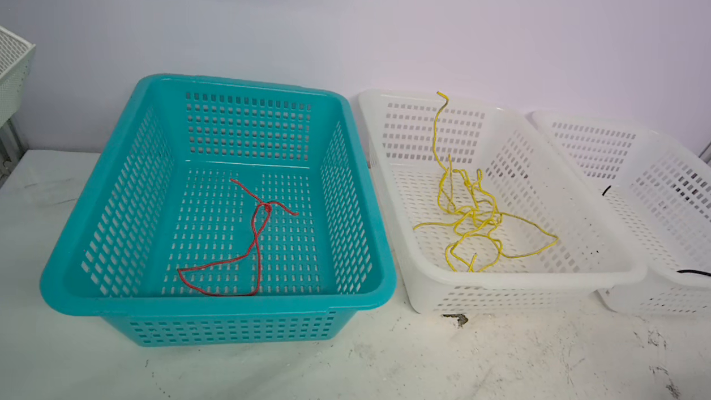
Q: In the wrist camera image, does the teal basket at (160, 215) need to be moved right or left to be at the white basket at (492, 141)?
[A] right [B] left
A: A
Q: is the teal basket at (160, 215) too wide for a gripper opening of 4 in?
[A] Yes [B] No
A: A
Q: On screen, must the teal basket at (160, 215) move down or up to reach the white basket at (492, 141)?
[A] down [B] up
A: B
